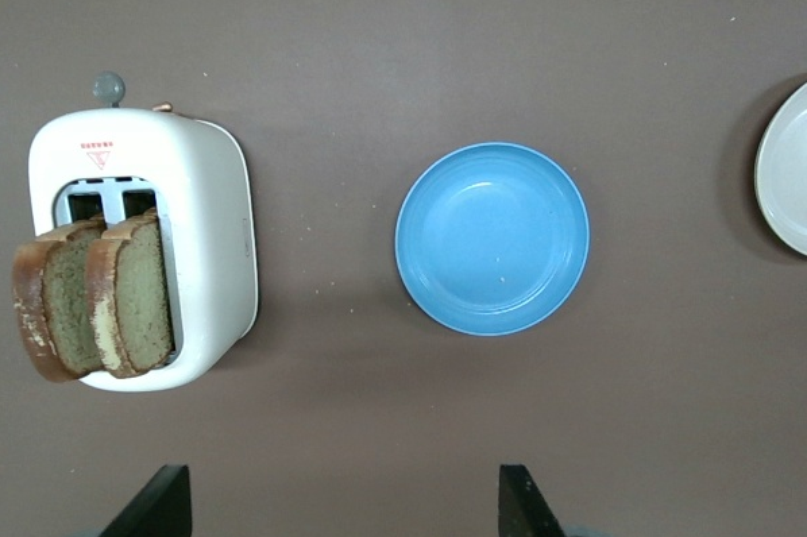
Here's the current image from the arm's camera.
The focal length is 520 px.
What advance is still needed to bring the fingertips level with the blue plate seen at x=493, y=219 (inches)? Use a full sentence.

Measured along the approach axis, the fingertips are short of the blue plate seen at x=493, y=219 by 15.4 inches.

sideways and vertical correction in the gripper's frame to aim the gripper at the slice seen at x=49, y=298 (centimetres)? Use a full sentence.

To line the gripper up with the slice seen at x=49, y=298 in its own frame, it should move 20.3 centimetres to the left and 3.4 centimetres up.

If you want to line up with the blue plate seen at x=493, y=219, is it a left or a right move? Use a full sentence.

With respect to the fingers, the blue plate seen at x=493, y=219 is located on the right.

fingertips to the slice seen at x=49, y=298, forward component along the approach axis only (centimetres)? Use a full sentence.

The slice seen at x=49, y=298 lies ahead of the gripper tips, along the gripper axis, by 17.3 centimetres.

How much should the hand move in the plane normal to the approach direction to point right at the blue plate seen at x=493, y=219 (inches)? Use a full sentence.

In gripper coordinates, pointing the fingers straight at the blue plate seen at x=493, y=219 calls for a shift of 5.0 inches to the right and 3.5 inches up.

